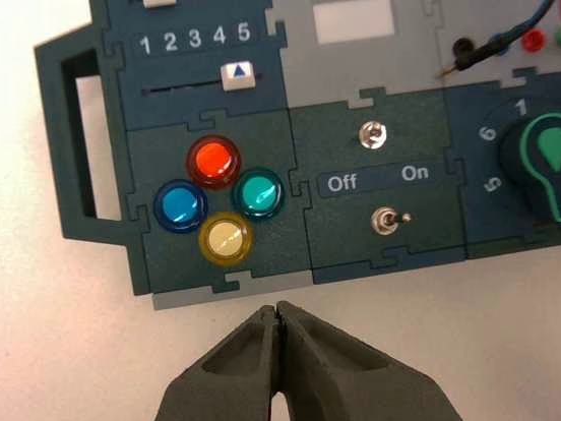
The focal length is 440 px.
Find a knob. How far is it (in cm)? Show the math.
Location: (545, 147)
Edge pixels: (529, 202), (557, 113)
Span in pixels = sqrt((557 - 529)^2 + (202 - 113)^2) = 93 px
True span: about 5.4 cm
Distance = focal length * true span / span in pixels = 440 * 5.4 / 93 = 25.5 cm
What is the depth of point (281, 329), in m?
0.121
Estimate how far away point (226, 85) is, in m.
0.259
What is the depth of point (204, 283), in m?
0.268
